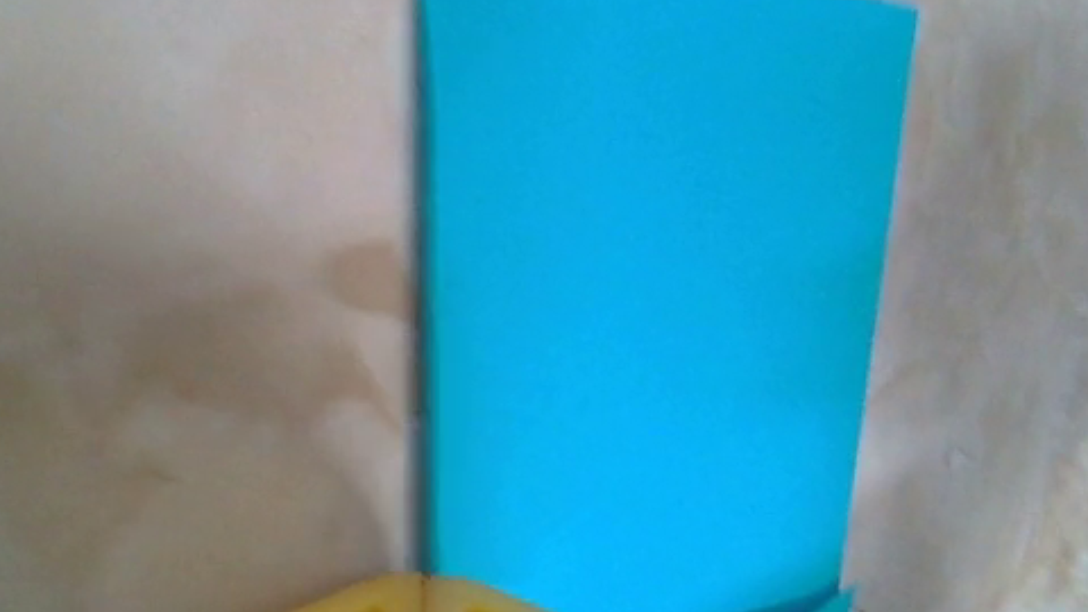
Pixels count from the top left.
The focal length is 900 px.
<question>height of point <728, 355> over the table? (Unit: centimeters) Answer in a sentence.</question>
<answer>Its height is 0.0 cm.</answer>
